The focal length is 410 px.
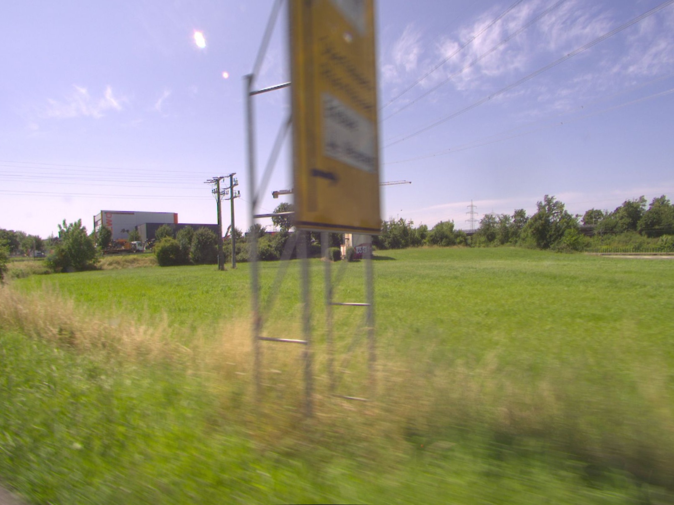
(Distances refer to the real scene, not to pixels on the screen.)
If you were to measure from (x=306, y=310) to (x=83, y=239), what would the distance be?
246ft

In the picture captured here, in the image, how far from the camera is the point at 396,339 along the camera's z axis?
40.5 ft

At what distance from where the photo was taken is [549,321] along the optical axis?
15.0m

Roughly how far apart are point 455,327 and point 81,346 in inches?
457

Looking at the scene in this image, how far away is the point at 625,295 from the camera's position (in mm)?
21794

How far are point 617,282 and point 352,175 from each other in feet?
96.4

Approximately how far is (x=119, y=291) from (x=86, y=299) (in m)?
4.36

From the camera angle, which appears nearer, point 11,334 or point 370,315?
point 11,334

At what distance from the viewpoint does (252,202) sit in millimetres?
3438

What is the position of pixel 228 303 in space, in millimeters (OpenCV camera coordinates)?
(-5947, 2673, 22365)

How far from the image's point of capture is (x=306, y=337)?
1226 cm

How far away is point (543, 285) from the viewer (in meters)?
27.3

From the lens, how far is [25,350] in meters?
5.54

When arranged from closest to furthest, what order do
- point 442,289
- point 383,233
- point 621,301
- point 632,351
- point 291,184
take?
1. point 291,184
2. point 383,233
3. point 632,351
4. point 621,301
5. point 442,289

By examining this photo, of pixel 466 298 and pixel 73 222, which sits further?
pixel 73 222

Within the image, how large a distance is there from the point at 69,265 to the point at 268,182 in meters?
85.8

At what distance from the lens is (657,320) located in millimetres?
14650

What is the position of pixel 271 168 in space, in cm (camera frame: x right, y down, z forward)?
(-54, -66, 340)

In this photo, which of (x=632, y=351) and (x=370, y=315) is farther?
(x=370, y=315)

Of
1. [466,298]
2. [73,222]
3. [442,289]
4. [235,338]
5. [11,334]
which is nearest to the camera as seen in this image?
[11,334]

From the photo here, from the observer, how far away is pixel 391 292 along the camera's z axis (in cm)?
2558

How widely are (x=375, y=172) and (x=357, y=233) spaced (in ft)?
2.46

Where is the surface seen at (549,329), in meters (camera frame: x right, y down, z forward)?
(6.61, 2.32, 13.10)
